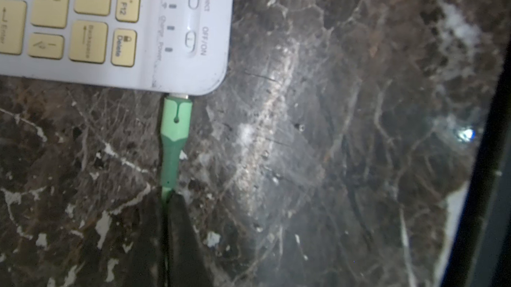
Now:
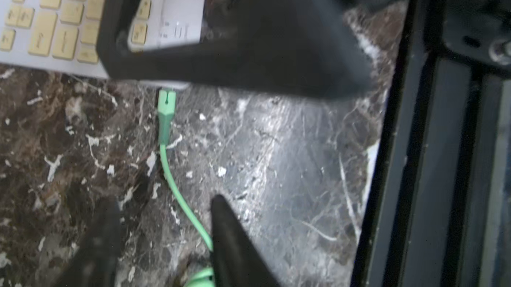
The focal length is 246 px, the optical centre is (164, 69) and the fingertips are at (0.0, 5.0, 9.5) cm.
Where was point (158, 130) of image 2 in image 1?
[112, 178]
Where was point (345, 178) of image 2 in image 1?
[409, 244]
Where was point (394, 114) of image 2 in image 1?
[494, 141]
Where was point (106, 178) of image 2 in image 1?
[35, 252]
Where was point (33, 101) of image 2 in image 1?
out of view
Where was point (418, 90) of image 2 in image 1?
out of view
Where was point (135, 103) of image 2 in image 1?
[74, 136]
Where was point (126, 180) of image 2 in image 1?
[66, 256]
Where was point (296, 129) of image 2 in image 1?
[333, 169]
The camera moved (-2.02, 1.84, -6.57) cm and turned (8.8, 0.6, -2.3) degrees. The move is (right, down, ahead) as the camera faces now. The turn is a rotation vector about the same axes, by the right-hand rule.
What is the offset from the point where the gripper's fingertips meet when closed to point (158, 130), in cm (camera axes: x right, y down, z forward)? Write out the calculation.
Same point in image 1: (112, 178)
Lens distortion: small
Corrected for the turn = (112, 178) rotated by (-8.8, -0.6, 2.3) degrees = (99, 225)
Disparity in y = 225 - 130 = 95 px
Pixels from centre = 225 - 69 = 156 px
Depth = (focal length * move down - pixels from centre * move ahead) / disparity = (246 * 1.84 - 156 * (-6.57)) / 95 = (452.64 - (-1024.92)) / 95 = 1477.56 / 95 = 15.6 cm
Right of the camera: about -0.4 cm
Down from the camera: about 3.6 cm
From the fingertips = (right, down, depth) - fingertips = (-0.4, 3.6, 15.6) - (0.0, 5.0, 9.5) = (-0.4, -1.4, 6.1) cm
Would closing now pinch that exact spot? no
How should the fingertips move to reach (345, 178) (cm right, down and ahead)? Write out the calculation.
Same point in image 1: (409, 244)
Lens distortion: small
Corrected for the turn = (409, 244) rotated by (-8.8, -0.6, 2.3) degrees = (429, 318)
Disparity in y = 318 - 178 = 140 px
Pixels from centre = 318 - 69 = 249 px
Depth = (focal length * move down - pixels from centre * move ahead) / disparity = (246 * 1.84 - 249 * (-6.57)) / 140 = (452.64 - (-1635.93)) / 140 = 2088.57 / 140 = 14.9 cm
Right of the camera: about 11.1 cm
Down from the camera: about 6.2 cm
From the fingertips = (right, down, depth) - fingertips = (11.1, 6.2, 14.9) - (0.0, 5.0, 9.5) = (11.1, 1.2, 5.4) cm
Would closing now pinch that exact spot? no
